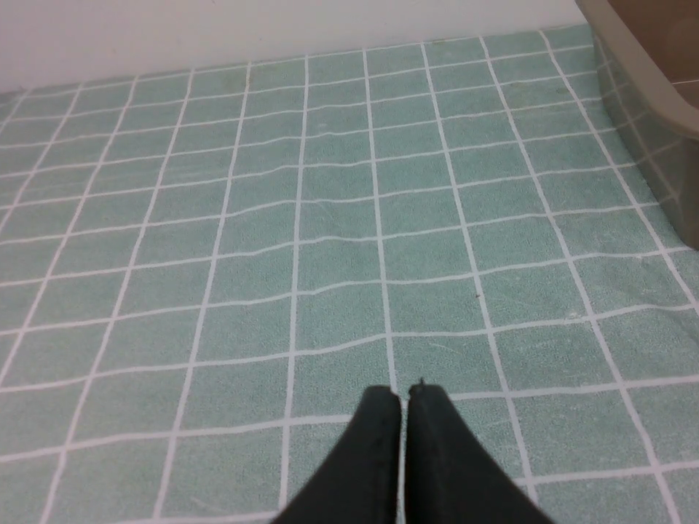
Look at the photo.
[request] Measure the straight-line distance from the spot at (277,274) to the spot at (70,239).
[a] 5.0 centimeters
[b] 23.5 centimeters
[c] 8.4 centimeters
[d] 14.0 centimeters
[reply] d
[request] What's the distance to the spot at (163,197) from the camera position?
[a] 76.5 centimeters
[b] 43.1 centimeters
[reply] b
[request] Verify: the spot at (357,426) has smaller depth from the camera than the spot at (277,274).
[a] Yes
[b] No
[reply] a
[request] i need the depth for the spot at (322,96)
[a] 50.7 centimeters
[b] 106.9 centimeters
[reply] a
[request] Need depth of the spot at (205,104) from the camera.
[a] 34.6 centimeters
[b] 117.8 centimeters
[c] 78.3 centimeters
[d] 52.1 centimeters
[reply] d
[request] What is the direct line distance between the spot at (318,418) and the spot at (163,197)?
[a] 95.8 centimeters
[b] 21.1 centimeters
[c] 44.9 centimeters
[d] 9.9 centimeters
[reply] b
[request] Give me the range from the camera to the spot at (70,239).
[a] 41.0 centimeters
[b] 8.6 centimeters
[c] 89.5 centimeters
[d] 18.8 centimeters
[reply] a
